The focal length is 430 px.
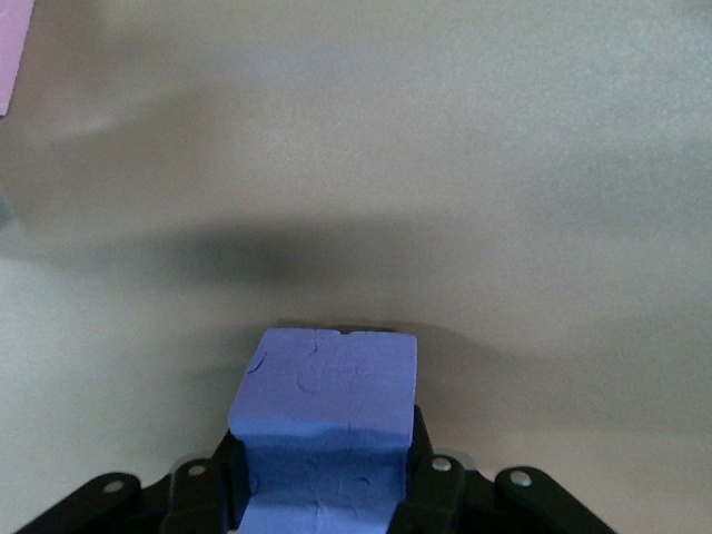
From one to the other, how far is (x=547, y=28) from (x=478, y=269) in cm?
9.2

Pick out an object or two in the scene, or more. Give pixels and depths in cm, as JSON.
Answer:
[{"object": "purple block", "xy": [325, 428], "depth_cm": 12.6}]

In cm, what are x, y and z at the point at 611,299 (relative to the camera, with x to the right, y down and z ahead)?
(10.0, 1.2, 16.9)

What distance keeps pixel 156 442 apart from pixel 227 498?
15.8cm

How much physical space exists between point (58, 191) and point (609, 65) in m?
0.260

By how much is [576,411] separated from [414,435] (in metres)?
0.092

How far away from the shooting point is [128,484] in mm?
106

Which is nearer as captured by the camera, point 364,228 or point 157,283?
point 364,228

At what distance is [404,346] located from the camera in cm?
16.3

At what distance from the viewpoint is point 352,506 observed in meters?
0.134

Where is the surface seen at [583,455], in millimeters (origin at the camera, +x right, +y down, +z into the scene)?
(98, 82, 187)

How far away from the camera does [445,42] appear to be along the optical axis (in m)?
0.162

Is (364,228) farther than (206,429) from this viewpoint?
No

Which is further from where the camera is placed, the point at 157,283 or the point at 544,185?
the point at 157,283

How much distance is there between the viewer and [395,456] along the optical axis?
4.97 inches

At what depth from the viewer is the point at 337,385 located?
141mm

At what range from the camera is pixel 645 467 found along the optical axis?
0.595ft

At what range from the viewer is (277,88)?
0.183 metres
